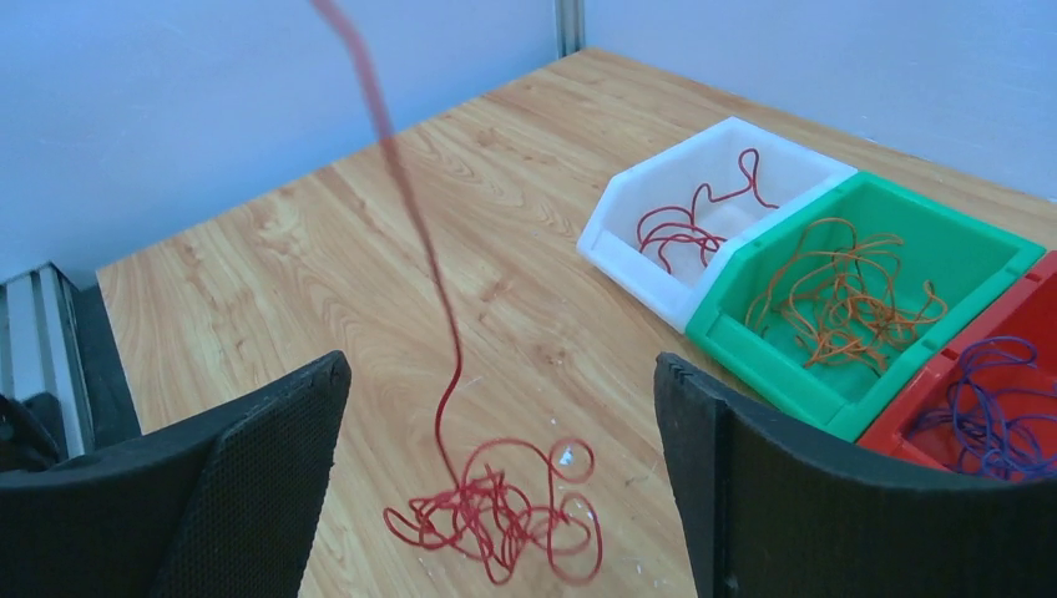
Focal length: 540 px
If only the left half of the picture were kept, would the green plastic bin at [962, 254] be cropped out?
yes
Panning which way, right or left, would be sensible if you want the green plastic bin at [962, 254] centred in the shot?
right
